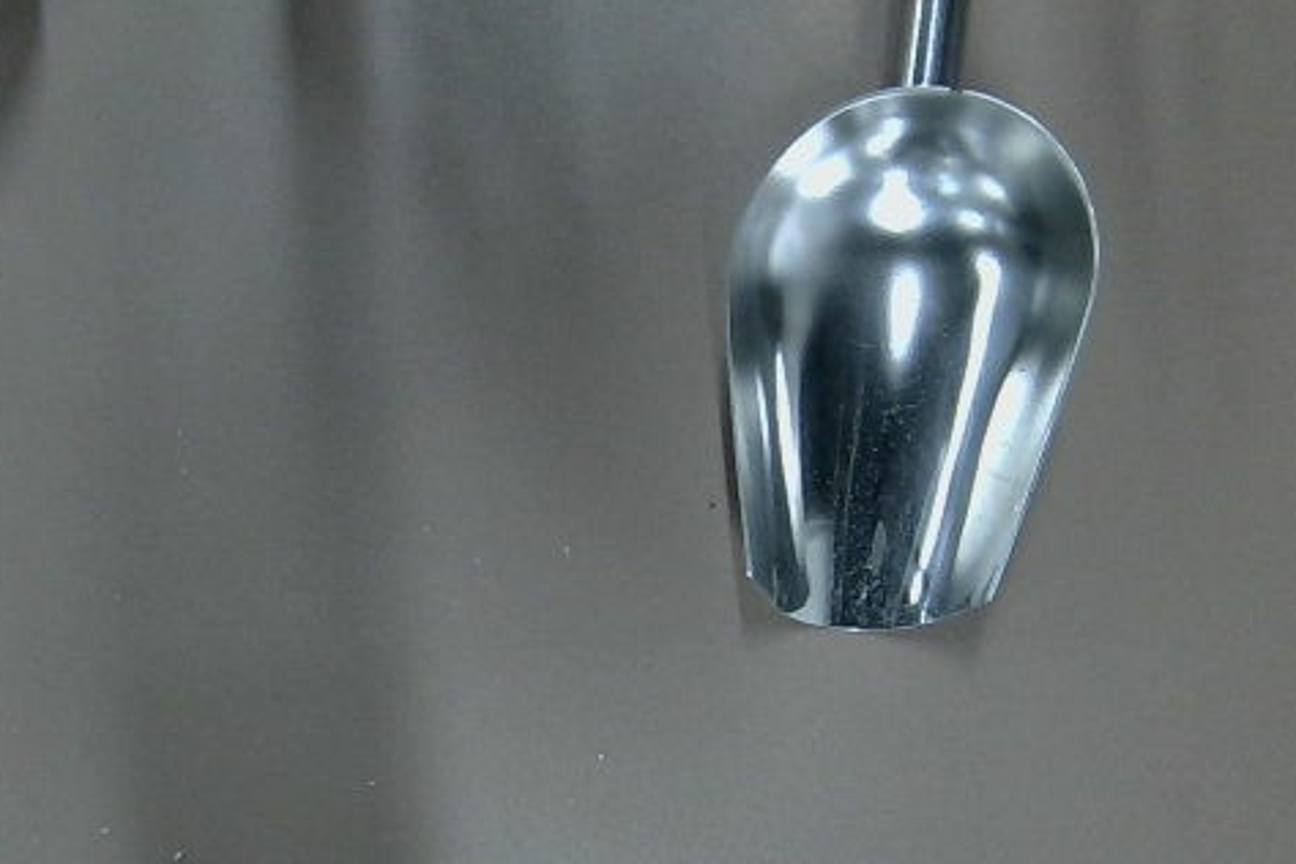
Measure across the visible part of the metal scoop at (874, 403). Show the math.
True size ≈ 14.8 cm
Opposite edges: (809, 622), (967, 90)
Size in pixels = √((967 - 809)² + (622 - 90)²) = 555 px
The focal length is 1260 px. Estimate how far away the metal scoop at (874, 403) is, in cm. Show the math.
Depth = focal length · true size / size in pixels = 1260 · 14.8 / 555 = 33.6 cm
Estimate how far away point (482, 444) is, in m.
0.38
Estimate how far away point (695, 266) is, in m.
0.38
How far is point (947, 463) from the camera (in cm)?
34.9
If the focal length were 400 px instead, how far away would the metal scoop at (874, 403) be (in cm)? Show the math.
Depth = focal length · true size / size in pixels = 400 · 14.8 / 555 = 10.7 cm
